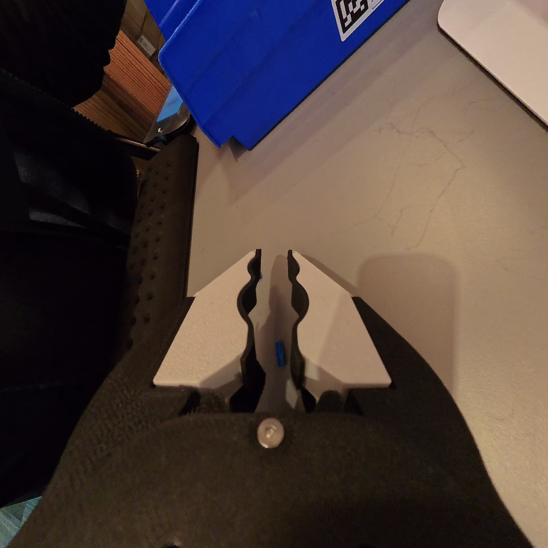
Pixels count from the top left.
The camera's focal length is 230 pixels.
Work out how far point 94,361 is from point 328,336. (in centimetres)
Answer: 26
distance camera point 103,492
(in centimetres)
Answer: 4
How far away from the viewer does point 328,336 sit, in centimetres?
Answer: 8
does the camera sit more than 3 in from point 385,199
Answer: yep
